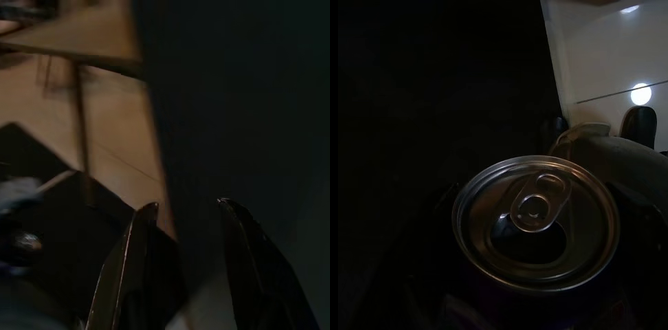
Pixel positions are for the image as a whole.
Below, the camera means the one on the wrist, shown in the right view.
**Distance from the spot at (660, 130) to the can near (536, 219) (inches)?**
23.6 in

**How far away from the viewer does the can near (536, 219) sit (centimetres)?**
8.1 cm

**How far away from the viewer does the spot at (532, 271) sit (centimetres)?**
7.1 cm

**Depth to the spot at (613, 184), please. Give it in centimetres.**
8.6 cm

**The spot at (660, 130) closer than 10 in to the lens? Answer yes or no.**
No

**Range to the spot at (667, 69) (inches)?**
21.6 in

